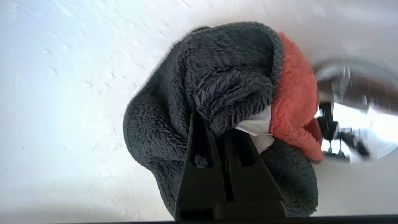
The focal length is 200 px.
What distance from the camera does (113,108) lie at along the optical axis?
0.22 m

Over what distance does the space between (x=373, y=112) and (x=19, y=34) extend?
0.989ft

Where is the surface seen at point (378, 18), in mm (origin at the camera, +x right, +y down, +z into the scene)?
(127, -67, 141)

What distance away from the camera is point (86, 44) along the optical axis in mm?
207

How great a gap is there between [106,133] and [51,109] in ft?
0.21

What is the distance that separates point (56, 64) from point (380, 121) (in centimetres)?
28.8

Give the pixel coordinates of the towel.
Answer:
(224, 94)

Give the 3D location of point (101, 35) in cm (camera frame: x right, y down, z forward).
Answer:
(-10.2, -8.0, 20.5)

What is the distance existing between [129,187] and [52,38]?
0.17 metres

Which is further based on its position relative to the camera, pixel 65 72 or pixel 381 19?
pixel 65 72

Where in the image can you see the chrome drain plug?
[357,109]

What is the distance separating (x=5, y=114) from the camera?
0.20 meters

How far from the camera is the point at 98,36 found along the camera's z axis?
206 mm

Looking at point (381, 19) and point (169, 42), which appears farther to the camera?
point (169, 42)

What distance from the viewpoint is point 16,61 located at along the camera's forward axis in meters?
0.19

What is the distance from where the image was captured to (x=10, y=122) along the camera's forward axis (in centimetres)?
20.1

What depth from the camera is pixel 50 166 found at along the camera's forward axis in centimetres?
21.9

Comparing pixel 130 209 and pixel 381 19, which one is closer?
pixel 381 19

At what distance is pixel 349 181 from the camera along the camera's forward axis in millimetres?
157
